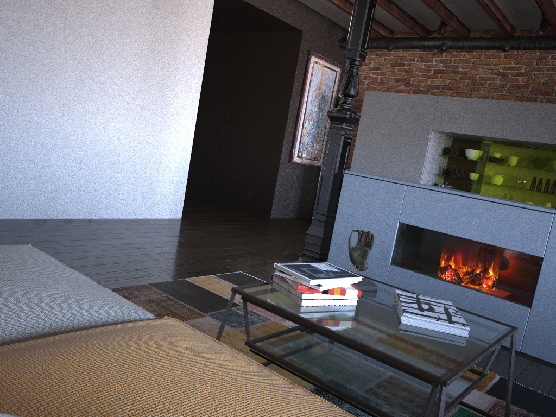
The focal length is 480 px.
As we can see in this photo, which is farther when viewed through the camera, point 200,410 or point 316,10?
point 316,10

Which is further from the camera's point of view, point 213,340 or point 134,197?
point 134,197

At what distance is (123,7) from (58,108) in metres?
1.06

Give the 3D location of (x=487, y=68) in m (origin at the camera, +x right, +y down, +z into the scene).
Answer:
(2.50, -1.71, 5.73)

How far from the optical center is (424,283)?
310cm

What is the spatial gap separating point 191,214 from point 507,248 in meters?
3.64

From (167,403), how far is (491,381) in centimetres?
190

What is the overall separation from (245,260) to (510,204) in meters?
1.95

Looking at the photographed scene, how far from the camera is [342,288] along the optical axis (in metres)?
1.66

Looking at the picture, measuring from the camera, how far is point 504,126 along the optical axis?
4.96 metres

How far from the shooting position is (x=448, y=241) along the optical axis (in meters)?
3.03

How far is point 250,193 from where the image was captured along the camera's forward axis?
659 cm

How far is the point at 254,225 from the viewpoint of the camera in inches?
220

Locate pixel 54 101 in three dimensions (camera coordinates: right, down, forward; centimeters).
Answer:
(-181, -89, 389)

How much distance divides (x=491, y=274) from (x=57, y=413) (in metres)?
2.63

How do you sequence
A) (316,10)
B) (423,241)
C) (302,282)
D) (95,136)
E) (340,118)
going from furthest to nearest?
(316,10), (95,136), (340,118), (423,241), (302,282)

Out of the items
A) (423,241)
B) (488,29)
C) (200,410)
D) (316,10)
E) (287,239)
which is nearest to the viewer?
(200,410)

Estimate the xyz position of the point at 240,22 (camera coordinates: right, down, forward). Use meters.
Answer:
(-0.48, -2.43, 6.18)

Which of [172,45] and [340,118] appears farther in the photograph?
[172,45]

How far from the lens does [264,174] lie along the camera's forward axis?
643 cm

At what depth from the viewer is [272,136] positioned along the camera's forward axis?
6357mm

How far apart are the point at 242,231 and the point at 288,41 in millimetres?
2714

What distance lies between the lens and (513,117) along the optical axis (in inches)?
193
